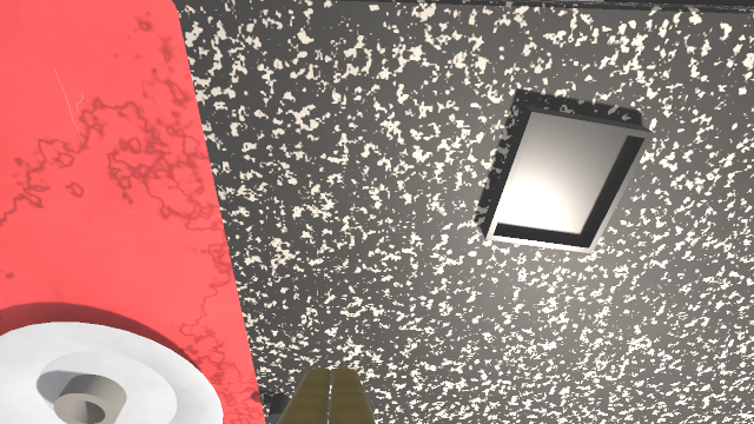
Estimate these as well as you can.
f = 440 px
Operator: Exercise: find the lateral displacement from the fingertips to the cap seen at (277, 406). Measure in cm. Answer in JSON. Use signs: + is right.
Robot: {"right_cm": -7.5}
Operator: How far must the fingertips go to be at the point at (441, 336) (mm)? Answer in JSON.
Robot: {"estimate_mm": 281}
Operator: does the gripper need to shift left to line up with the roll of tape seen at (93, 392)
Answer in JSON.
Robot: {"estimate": true}
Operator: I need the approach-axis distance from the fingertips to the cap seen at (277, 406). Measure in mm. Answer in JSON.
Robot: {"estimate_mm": 177}
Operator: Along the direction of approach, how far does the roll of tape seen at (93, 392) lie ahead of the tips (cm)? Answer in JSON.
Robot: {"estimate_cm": 16.9}
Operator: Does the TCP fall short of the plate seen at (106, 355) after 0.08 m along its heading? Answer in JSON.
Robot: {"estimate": true}
